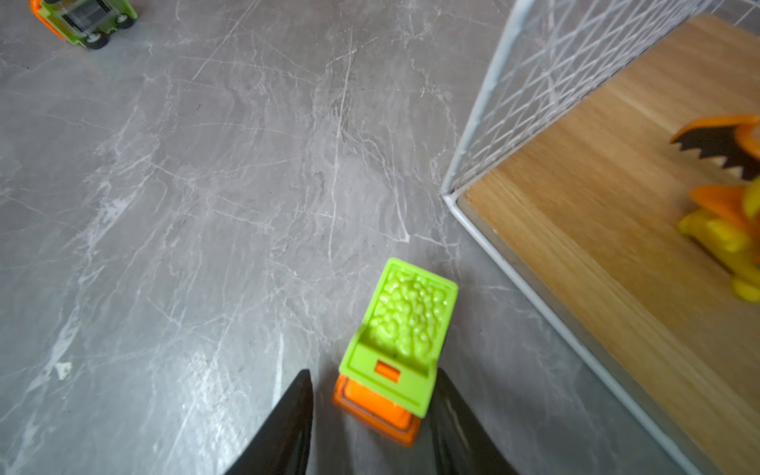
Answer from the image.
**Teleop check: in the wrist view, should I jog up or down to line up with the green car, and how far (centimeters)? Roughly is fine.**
Target offset 12cm up.

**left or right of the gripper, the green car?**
I'd say left.

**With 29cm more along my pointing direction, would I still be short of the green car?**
no

